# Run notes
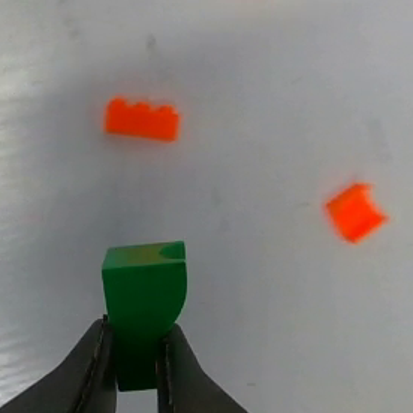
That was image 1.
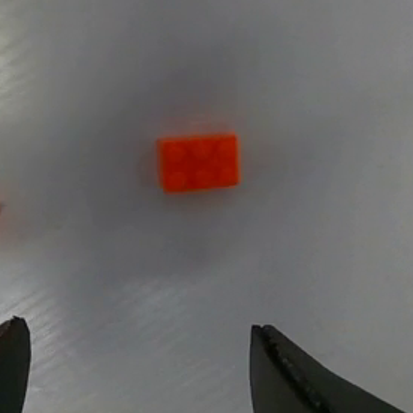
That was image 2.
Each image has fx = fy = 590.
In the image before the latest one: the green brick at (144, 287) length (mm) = 35
